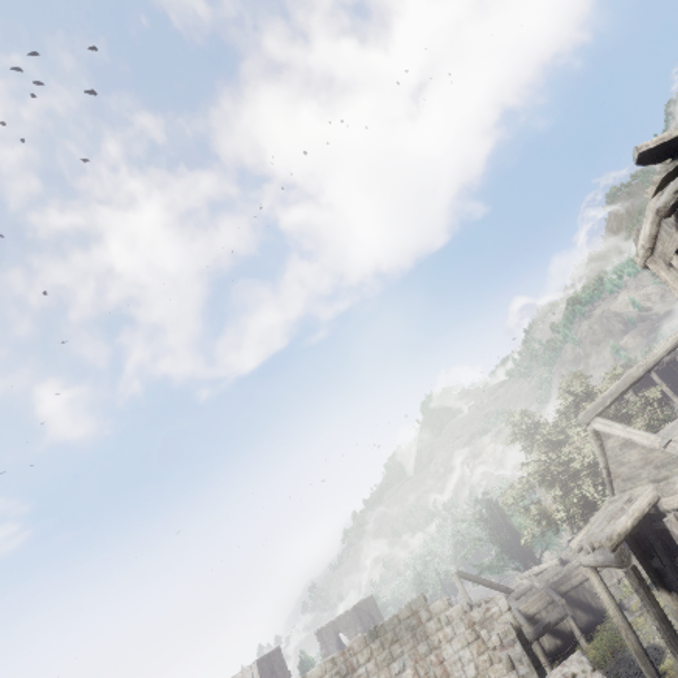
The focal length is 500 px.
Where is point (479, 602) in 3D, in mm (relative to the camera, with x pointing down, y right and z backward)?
(9721, 5481, -19635)

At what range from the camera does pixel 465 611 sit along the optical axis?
19014mm

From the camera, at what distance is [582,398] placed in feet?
96.4

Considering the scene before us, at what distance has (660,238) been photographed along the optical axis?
8.54 metres

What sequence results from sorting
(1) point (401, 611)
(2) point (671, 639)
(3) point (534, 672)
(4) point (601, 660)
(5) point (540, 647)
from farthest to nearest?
(5) point (540, 647)
(4) point (601, 660)
(1) point (401, 611)
(3) point (534, 672)
(2) point (671, 639)

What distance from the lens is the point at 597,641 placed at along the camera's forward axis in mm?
24870

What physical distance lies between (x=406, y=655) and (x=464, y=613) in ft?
8.01

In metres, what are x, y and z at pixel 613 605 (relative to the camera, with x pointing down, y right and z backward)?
(9.40, 9.98, -18.18)

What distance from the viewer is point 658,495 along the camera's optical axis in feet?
48.9

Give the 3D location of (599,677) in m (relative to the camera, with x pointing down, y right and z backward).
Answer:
(3.67, 2.92, -5.71)

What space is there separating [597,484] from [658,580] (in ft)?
28.3

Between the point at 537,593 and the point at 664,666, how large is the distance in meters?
10.9

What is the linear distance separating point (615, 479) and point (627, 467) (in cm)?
185

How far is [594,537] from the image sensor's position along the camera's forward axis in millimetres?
16978

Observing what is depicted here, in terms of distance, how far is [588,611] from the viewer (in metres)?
29.7

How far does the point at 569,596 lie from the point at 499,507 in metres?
17.7

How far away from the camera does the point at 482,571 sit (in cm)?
4814

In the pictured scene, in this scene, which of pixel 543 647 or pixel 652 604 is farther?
pixel 543 647

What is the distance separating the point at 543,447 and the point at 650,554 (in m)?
9.50

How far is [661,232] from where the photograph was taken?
842 cm

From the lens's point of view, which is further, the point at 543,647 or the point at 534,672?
the point at 543,647

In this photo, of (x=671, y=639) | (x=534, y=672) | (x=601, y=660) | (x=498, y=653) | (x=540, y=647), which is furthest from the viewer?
(x=540, y=647)

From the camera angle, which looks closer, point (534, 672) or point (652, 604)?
point (652, 604)
